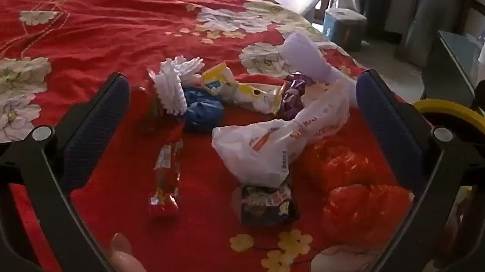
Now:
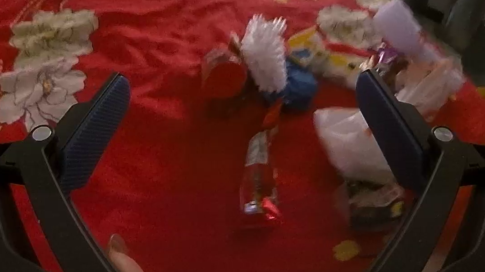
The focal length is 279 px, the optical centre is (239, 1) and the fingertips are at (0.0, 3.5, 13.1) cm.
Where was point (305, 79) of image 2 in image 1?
[213, 105]
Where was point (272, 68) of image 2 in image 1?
[175, 97]
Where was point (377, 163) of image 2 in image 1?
[265, 170]
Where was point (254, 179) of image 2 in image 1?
[158, 179]
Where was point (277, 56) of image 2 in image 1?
[179, 88]
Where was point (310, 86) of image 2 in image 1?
[216, 110]
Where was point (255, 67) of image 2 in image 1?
[164, 97]
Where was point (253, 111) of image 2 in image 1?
[166, 130]
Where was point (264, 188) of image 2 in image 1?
[167, 187]
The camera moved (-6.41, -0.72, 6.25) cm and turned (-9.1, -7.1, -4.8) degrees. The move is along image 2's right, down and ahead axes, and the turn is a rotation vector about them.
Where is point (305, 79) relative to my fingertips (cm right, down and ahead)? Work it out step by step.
Match in image 1: (213, 105)
Lens distortion: too large to triangulate
Depth ≈ 25.6 cm
Right of the camera ≈ 6.4 cm
Down from the camera ≈ 7.5 cm
From the fingertips = (right, down, depth) − fingertips = (6.4, 7.5, 25.6) − (0.0, 3.5, 13.1) = (6.4, 4.0, 12.5) cm
Between the fingers? no
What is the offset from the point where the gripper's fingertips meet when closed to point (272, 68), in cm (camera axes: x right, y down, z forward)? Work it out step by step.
Match in image 1: (175, 97)
Lens distortion: too large to triangulate
Depth ≈ 21.7 cm
Right of the camera ≈ 2.6 cm
Down from the camera ≈ 5.4 cm
From the fingertips = (right, down, depth) − fingertips = (2.6, 5.4, 21.7) − (0.0, 3.5, 13.1) = (2.6, 1.9, 8.6) cm
Between the fingers? no
